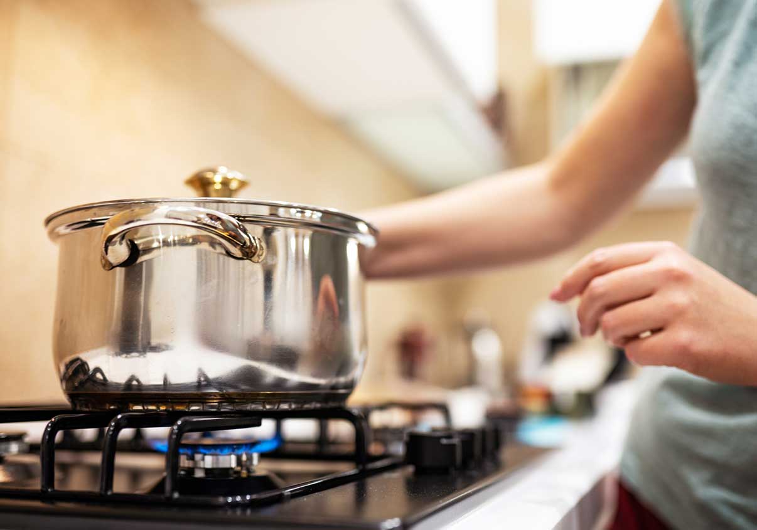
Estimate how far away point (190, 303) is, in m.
0.42
